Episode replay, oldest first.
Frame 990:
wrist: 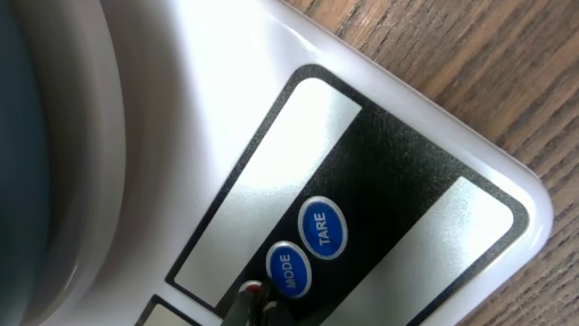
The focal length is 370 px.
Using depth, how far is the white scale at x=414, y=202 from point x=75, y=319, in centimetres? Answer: Around 11 centimeters.
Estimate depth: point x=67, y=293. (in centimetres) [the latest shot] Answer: That's 9 centimeters.
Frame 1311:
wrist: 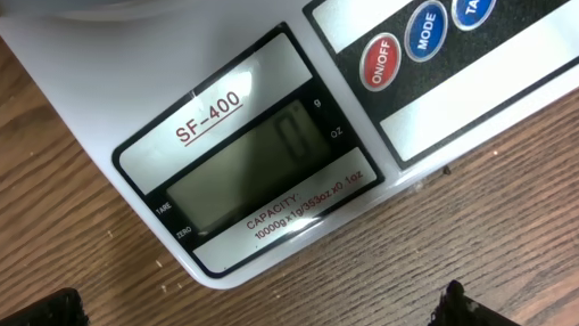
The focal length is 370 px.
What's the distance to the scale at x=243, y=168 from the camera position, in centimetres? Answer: 12 centimeters.
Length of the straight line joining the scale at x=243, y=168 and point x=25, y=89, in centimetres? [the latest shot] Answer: Roughly 9 centimeters in a straight line.
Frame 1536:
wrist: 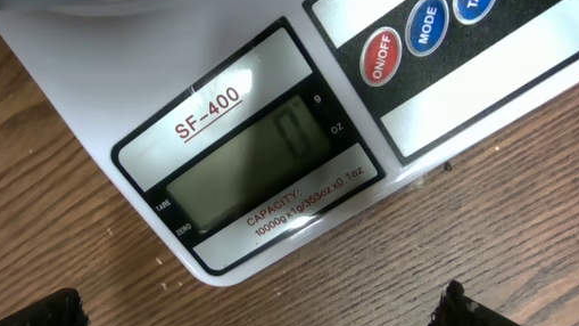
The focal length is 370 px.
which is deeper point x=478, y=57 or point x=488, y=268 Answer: Point x=488, y=268 is further.
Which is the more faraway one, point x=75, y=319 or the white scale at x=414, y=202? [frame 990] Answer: Probably point x=75, y=319.
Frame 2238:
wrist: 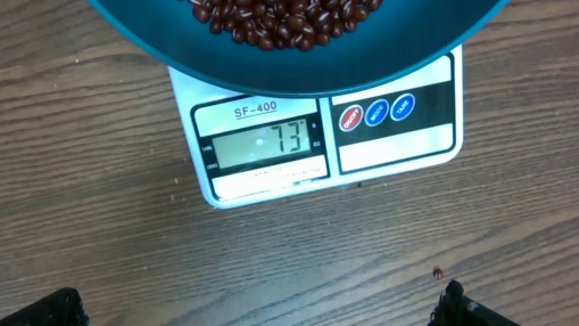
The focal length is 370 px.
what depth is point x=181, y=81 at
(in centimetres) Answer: About 19 centimeters from the camera.
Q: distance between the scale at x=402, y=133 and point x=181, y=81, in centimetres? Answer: That's roughly 12 centimeters.
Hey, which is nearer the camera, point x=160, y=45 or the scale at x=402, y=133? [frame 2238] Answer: Point x=160, y=45 is closer.
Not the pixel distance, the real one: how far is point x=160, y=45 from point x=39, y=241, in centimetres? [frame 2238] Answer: approx 18 centimeters
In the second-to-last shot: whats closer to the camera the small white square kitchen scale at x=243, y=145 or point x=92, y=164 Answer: The closer one is the small white square kitchen scale at x=243, y=145.
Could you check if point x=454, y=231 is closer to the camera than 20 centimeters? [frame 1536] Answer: Yes.
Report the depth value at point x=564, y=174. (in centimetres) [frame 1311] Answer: Looks like 13 centimeters.
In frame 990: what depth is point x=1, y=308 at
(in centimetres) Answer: Around 6 centimeters.
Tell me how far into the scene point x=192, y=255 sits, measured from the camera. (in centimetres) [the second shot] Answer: I'd estimate 12 centimeters.
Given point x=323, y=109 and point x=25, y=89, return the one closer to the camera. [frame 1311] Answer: Point x=323, y=109, it seems.
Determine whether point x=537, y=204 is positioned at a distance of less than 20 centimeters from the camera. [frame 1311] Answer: Yes.
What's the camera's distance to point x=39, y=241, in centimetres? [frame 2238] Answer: It's roughly 22 centimeters from the lens.
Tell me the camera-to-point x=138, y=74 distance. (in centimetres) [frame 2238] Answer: 21 centimeters.
